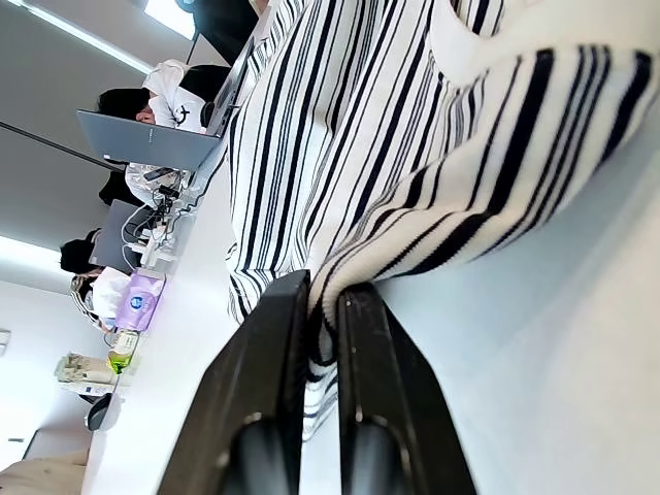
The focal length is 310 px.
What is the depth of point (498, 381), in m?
0.09
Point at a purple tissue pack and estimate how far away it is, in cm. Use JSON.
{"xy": [145, 288], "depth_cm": 76.3}
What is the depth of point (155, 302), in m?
0.75
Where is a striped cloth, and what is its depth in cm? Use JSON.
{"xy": [376, 167], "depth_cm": 14.5}
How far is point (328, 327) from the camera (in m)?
0.08
